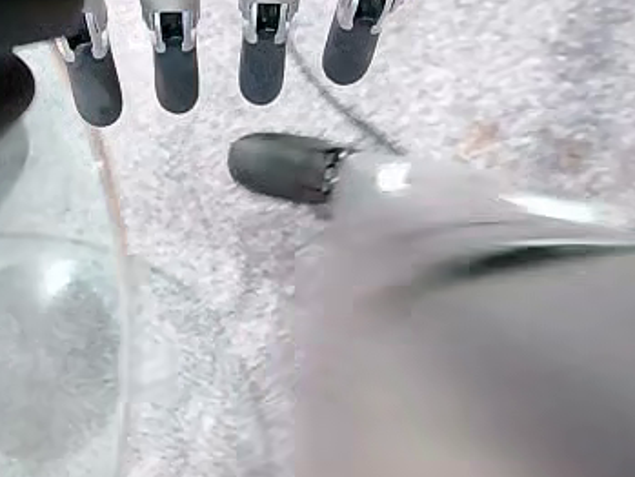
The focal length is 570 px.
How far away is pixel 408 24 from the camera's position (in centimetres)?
64.8

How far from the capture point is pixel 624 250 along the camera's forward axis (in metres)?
0.174

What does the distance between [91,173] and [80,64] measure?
1.742 ft

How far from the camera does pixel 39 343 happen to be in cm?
61.6

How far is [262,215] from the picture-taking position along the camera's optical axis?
2.080 feet

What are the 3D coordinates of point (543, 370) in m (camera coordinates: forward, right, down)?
(0.136, 0.047, 0.028)

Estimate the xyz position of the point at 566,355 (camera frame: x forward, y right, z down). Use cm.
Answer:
(13.4, 5.1, 2.5)

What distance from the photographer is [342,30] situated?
0.499 feet

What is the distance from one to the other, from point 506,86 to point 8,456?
27.36 inches

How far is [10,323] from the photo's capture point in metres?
0.612

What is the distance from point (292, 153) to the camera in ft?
1.953

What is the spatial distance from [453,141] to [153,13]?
1.833 ft

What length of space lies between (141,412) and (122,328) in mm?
97

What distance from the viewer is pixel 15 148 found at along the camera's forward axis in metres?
0.602

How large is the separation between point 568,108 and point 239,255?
38.3 cm

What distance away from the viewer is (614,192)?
0.681 m

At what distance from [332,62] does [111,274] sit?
0.518 meters

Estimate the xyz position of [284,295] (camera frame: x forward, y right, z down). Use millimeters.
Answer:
(640, -37, 64)
